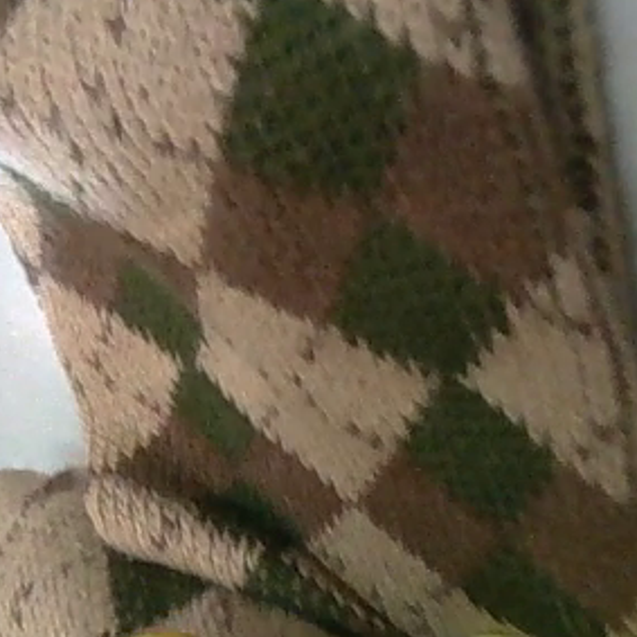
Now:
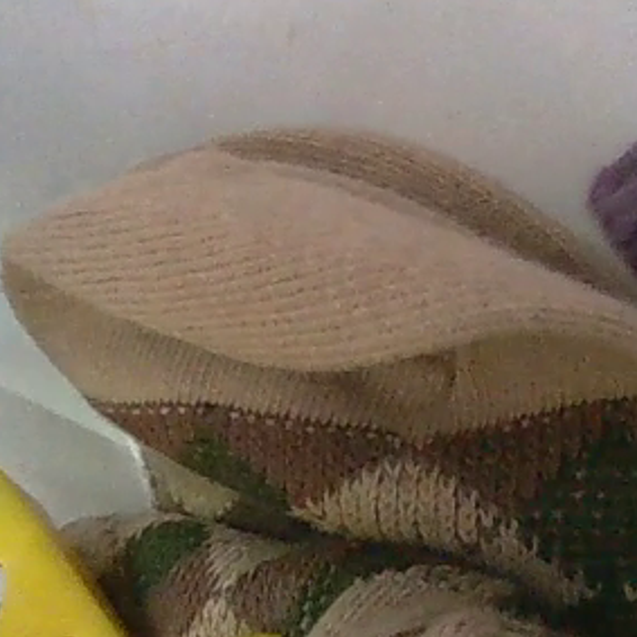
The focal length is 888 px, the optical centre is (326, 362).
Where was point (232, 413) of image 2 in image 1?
moved
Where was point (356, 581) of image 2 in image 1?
moved
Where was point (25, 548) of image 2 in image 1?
moved
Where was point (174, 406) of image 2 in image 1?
moved
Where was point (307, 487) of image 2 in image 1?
moved
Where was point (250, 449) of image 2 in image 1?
moved
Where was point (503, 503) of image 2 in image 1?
moved
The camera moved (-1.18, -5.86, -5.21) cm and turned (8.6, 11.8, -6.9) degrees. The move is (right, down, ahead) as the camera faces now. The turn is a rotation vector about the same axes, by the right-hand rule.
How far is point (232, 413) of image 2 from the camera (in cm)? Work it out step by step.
Match in image 1: it moved, so can't triangulate
Depth ≈ 9.3 cm
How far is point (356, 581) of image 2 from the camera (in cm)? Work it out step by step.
Match in image 1: it moved, so can't triangulate
Depth ≈ 8.3 cm
